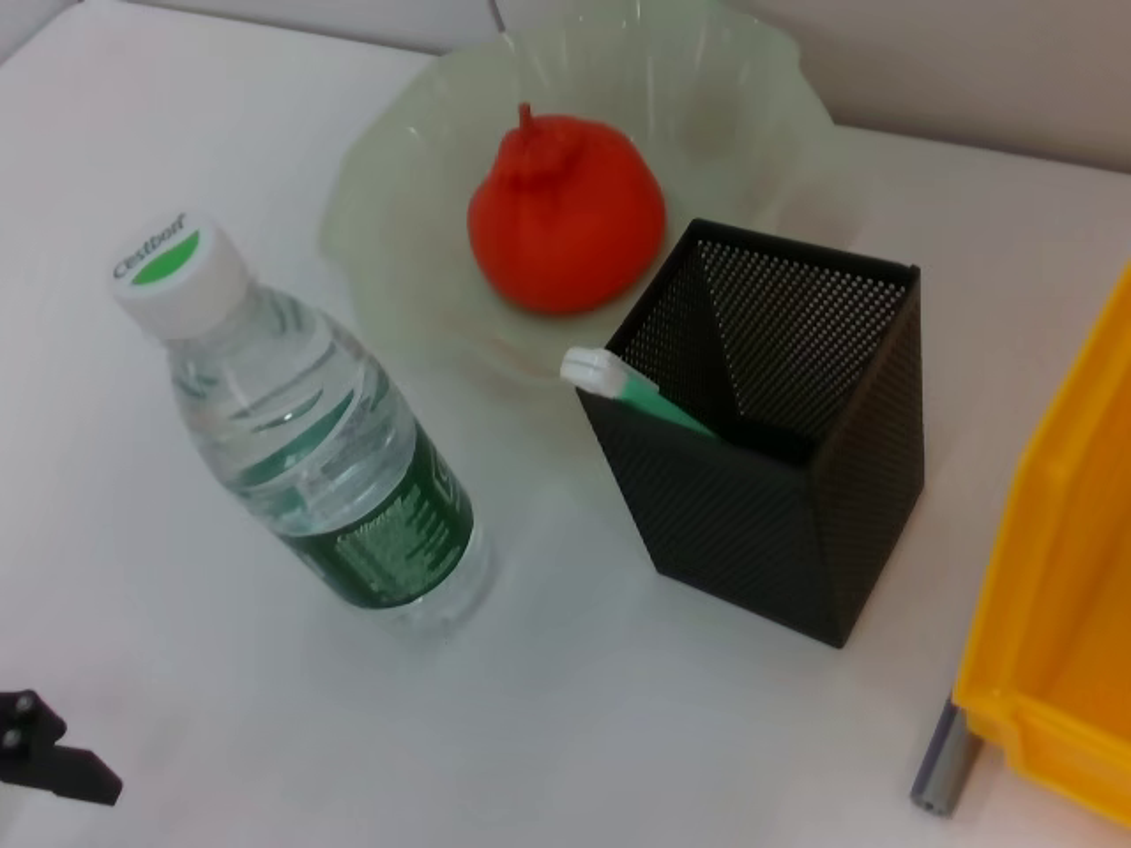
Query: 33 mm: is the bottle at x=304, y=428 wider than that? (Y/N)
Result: Y.
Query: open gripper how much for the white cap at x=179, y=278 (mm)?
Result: 31 mm.
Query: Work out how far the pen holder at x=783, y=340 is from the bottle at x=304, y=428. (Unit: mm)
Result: 152 mm.
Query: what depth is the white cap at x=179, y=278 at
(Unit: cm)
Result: 26.7 cm.
